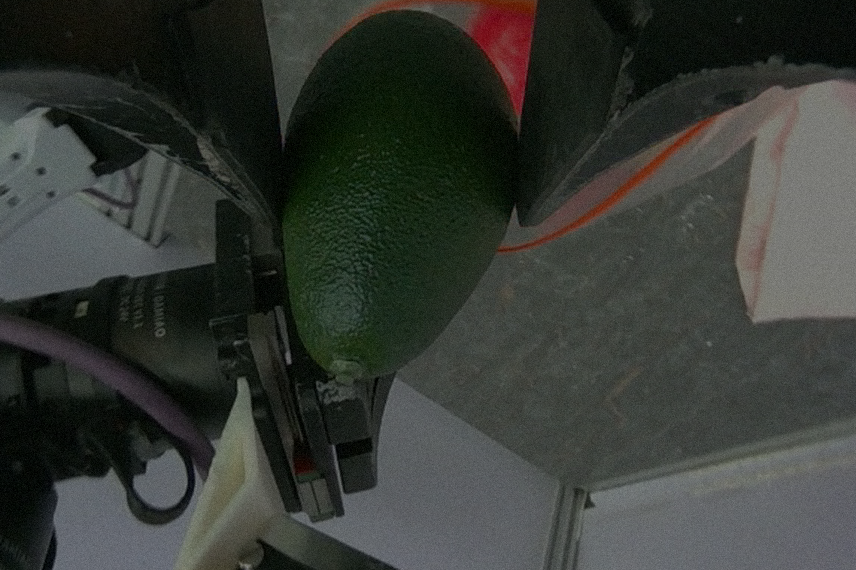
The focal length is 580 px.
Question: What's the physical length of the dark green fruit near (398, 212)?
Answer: 8.1 cm

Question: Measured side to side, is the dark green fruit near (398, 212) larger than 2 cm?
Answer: yes

